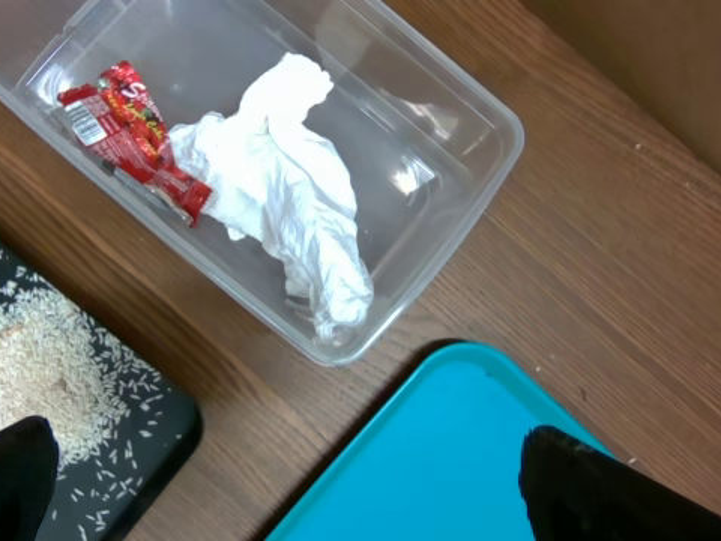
Tell the distance of the fingers tips to the red wrapper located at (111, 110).
=> Around 32.2 centimetres, I'd say.
